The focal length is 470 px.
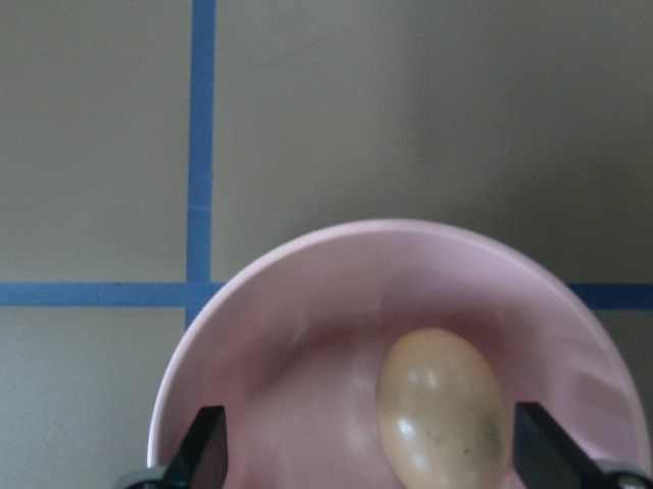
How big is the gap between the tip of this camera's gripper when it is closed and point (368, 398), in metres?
0.022

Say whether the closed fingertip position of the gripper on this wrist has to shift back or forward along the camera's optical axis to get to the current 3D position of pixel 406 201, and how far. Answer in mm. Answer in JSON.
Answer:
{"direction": "forward", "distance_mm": 28}

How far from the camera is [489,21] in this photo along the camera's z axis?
0.190 meters

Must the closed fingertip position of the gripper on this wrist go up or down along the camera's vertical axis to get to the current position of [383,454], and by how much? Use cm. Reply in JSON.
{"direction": "down", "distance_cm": 2.3}

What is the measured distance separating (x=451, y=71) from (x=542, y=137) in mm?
44

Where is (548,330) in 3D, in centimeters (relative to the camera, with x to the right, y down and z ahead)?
(7.4, 3.0, 16.1)

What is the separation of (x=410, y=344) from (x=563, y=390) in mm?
55

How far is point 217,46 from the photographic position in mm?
195

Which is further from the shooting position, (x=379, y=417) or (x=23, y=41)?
(x=23, y=41)

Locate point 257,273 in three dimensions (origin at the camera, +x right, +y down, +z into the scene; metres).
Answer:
(-0.024, 0.010, 0.156)

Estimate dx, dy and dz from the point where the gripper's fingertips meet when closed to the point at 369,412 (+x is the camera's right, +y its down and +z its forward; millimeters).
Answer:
(3, 7, 21)

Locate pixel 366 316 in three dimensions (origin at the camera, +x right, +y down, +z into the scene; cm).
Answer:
(1.4, 2.8, 17.8)

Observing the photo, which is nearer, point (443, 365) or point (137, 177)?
point (443, 365)

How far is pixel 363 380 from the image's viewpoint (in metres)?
0.182

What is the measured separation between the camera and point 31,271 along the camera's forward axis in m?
0.195

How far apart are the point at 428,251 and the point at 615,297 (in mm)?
82

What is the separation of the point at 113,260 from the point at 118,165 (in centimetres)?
3.9

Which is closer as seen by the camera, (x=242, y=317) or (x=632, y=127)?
(x=242, y=317)

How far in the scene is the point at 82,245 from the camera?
0.638 feet

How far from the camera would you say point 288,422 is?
0.589 feet

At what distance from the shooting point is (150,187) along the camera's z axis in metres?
0.194

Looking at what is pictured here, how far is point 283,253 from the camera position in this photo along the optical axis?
157 millimetres

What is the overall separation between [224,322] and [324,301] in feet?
0.122

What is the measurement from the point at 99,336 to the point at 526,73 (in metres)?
0.203

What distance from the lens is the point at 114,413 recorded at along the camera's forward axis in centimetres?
19.1
